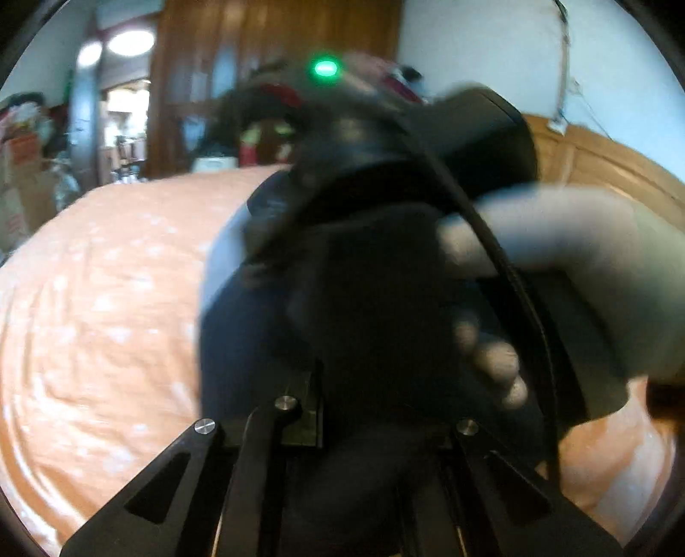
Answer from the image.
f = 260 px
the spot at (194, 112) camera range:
127.2cm
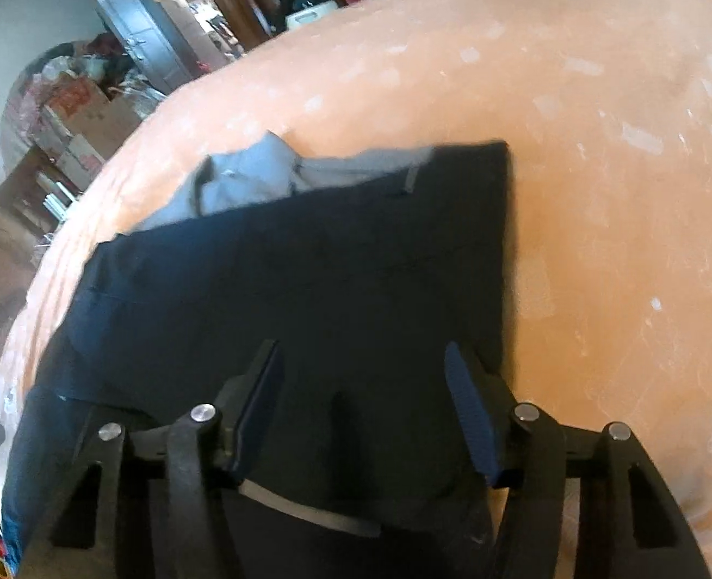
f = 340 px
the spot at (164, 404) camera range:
19.6cm
